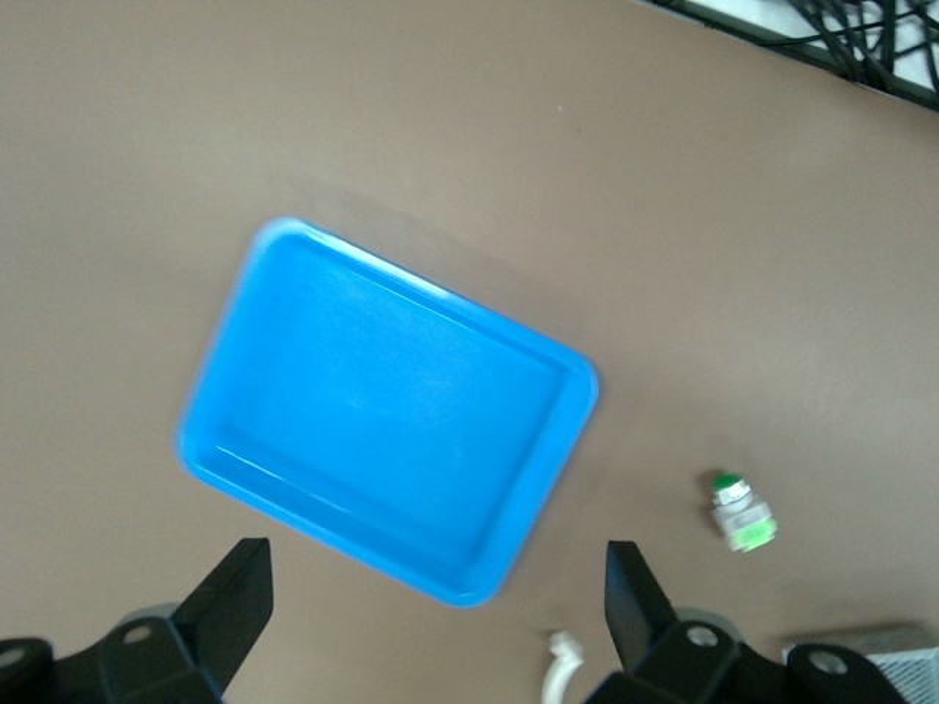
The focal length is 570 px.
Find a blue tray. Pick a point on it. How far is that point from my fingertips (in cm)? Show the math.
Where the fingertips would meet: at (438, 573), depth ≈ 16.4 cm
Blue tray: at (373, 409), depth ≈ 54.2 cm
Ahead = object depth - fingertip depth = 54.2 - 16.4 = 37.8 cm
Right of the fingertips ≈ -8.5 cm
Down from the fingertips ≈ -1.3 cm
Distance = √(ahead² + right² + down²) = √(37.8² + (-8.5)² + (-1.3)²) = 38.8 cm
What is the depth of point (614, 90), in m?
0.497
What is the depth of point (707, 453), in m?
0.525
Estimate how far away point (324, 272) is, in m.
0.531
